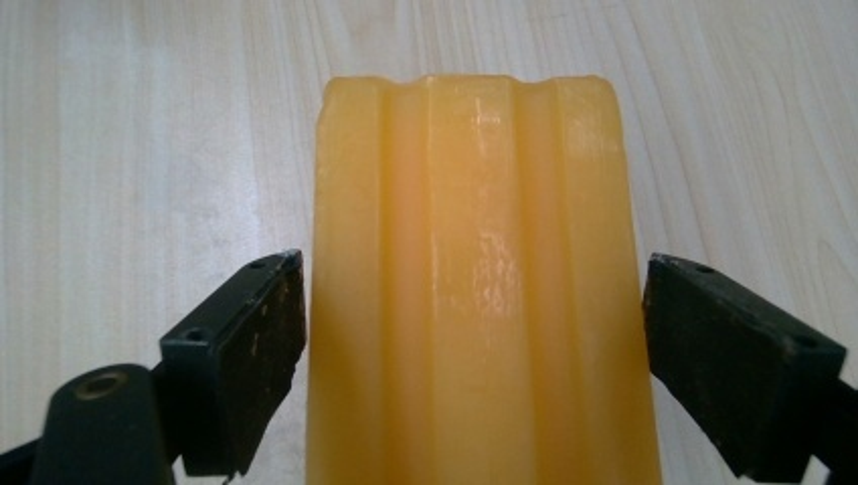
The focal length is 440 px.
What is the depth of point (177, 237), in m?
0.18
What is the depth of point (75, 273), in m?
0.18
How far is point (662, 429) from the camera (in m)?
0.17
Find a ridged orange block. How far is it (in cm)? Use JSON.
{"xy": [480, 370], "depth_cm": 7.9}
